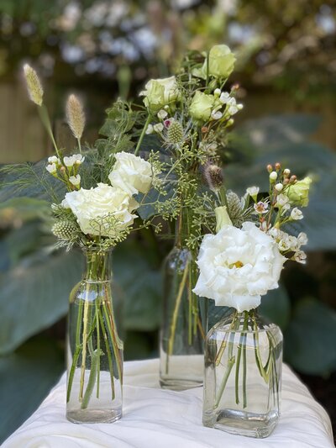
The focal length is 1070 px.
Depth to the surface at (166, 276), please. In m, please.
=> Roughly 1.174 metres from the viewpoint.
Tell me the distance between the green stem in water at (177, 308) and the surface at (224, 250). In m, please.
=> Around 0.229 metres, point to point.
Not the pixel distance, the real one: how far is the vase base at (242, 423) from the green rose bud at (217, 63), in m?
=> Around 0.363 metres, point to point.
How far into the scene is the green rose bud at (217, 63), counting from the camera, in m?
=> Its depth is about 1.096 metres.
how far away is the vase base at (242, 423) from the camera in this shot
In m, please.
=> About 0.997 metres from the camera.
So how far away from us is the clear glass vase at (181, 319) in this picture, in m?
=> Roughly 1.172 metres.
